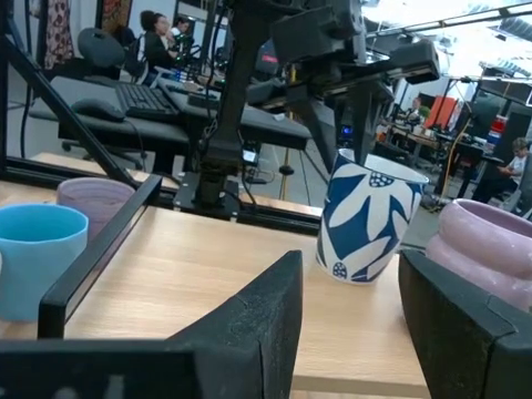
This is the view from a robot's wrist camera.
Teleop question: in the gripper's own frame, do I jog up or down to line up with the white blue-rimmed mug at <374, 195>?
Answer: Down.
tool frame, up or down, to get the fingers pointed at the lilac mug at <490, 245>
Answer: Down.
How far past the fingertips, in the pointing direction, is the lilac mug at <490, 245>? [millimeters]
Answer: 111 millimeters.
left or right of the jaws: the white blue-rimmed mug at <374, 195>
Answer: Right.
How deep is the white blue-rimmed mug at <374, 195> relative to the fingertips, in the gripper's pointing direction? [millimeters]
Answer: 187 millimeters.
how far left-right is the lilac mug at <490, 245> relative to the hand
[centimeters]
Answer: Right 9.9 centimeters.
